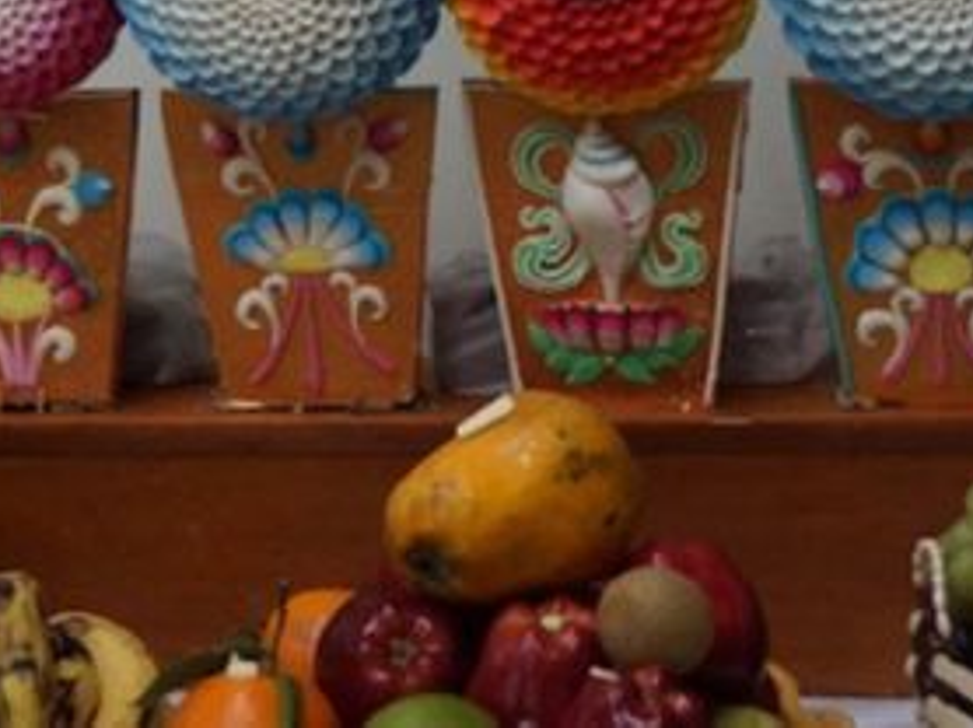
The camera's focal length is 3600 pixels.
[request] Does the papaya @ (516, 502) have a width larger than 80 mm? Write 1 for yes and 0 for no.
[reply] 1
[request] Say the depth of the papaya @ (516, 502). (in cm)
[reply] 246.3 cm.
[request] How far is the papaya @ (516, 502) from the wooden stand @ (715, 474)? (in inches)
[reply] It comes to 13.8 in.
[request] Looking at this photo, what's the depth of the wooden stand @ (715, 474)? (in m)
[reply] Looks like 2.778 m.
